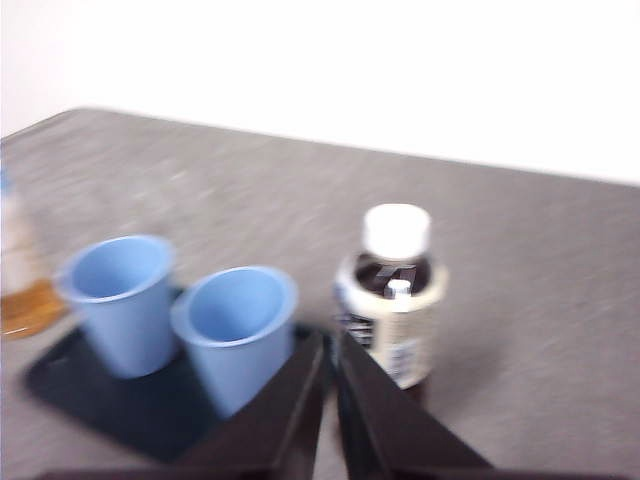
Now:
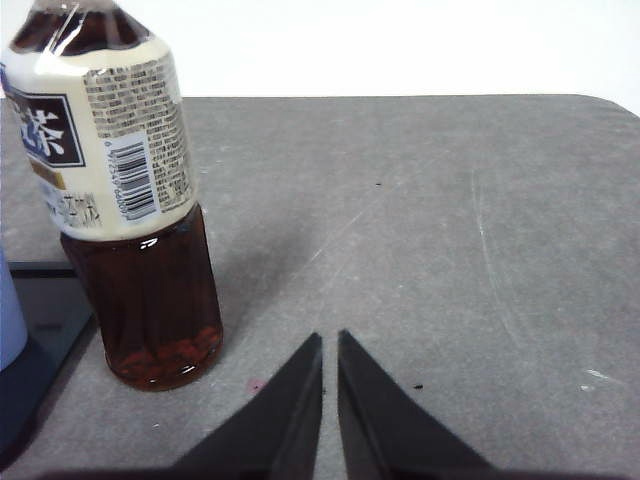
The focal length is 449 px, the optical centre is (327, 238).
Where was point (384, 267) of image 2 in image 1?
[575, 407]
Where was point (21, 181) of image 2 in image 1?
[283, 234]
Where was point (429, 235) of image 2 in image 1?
[628, 381]
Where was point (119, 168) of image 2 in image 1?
[396, 357]
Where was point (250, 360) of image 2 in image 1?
hidden
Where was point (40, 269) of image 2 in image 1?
[298, 330]
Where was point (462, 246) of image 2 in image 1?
out of view
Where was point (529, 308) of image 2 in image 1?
out of view
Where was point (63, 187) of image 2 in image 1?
hidden
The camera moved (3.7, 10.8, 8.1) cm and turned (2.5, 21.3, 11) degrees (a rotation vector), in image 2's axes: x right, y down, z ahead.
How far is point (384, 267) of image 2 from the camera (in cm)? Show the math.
Same point in image 1: (575, 407)
Lens distortion: small
Without the rotation = (575, 407) rotated by (-2.5, -21.3, -11) degrees = (415, 376)
Shift in y = 376 - 267 = 109 px
Pixels from centre = 376 - 238 = 138 px
Depth = (focal length · move down - pixels from centre · move ahead) / shift = (449 · 10.8 - 138 · 8.1) / 109 = (4849.2 - 1117.8) / 109 = 3731.4 / 109 = 34.2 cm
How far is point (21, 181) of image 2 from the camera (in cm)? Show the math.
Same point in image 1: (283, 234)
Lens distortion: small
Without the rotation = (283, 234) rotated by (-2.5, -21.3, -11) degrees = (102, 281)
Shift in y = 281 - 181 = 100 px
Pixels from centre = 281 - 238 = 43 px
Depth = (focal length · move down - pixels from centre · move ahead) / shift = (449 · 10.8 - 43 · 8.1) / 100 = (4849.2 - 348.3) / 100 = 4500.9 / 100 = 45.0 cm
